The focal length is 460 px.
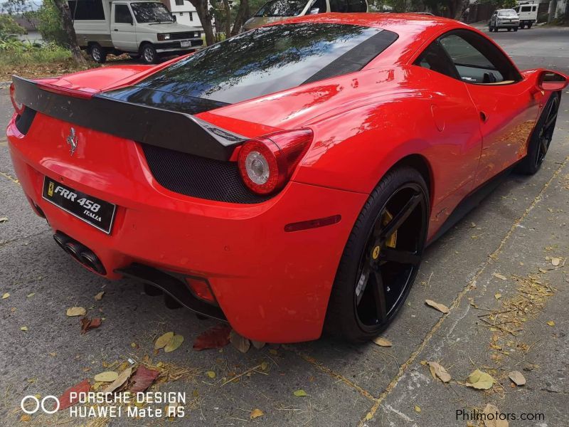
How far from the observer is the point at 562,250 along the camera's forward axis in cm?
311

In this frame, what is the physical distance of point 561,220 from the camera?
3.54 m

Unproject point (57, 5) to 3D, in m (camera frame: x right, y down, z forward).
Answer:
(-6.01, -5.50, 12.14)

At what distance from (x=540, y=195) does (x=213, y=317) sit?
3.40 meters

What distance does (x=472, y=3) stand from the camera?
161ft

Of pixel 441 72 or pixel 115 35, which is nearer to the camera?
pixel 441 72

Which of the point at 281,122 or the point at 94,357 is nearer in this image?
the point at 281,122

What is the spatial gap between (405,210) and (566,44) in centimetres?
2187

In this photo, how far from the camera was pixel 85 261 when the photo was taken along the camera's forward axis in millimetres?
2092

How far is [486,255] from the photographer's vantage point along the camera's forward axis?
3.05m

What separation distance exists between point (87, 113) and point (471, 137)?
6.69 feet

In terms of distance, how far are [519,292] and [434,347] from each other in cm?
80

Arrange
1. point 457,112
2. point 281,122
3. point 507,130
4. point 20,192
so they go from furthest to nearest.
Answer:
1. point 20,192
2. point 507,130
3. point 457,112
4. point 281,122

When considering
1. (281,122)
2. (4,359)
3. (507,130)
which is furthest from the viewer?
(507,130)

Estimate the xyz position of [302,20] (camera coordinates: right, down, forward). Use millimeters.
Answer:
(120, -1277, 3035)

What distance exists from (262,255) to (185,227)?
0.29m

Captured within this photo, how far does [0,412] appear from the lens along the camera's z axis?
181 cm

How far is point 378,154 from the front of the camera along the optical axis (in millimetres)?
1855

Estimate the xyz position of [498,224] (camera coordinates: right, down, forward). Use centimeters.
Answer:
(163, 8, 348)

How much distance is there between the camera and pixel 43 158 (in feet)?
6.86

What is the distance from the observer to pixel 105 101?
1.84 meters

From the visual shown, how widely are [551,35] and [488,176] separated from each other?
28.0 m

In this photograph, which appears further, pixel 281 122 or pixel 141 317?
pixel 141 317
